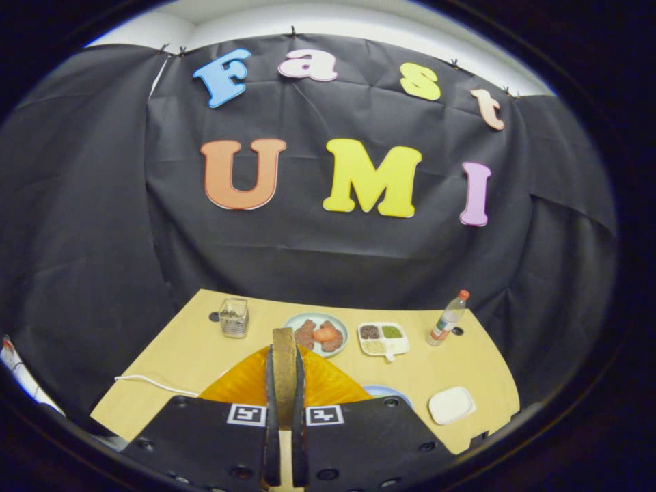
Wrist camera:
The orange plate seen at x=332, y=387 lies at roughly 8 centimetres from the camera.
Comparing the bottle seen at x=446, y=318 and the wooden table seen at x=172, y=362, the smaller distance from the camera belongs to the wooden table.
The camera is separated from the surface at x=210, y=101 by 60 centimetres.
